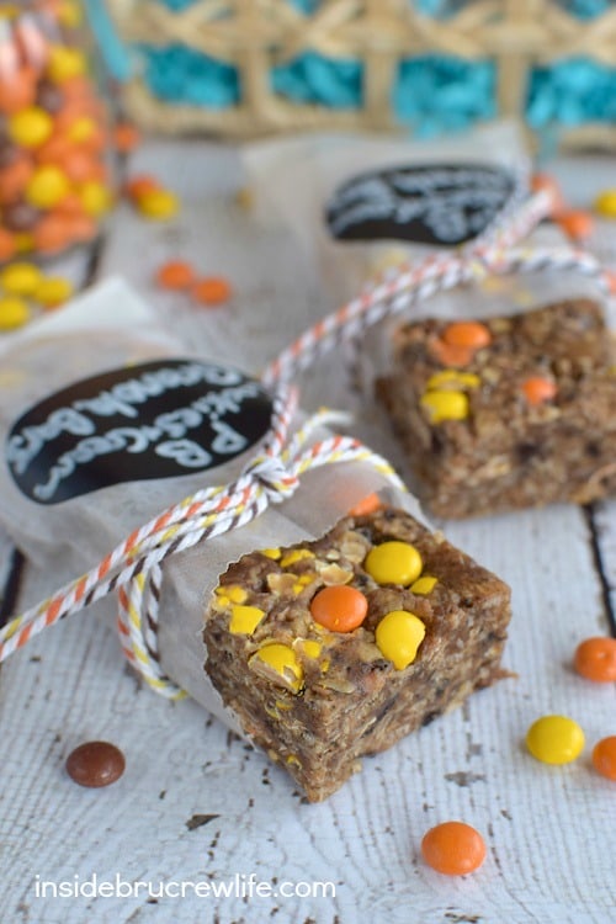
depth of the brown candy piece at 95,764 ... 0.347 metres
the parchment paper wrapper at 340,160 distance from viewpoint ... 0.474 metres
the orange candy piece at 453,848 depth value ... 0.331 metres
depth to the yellow candy piece at 399,637 ... 0.335 metres
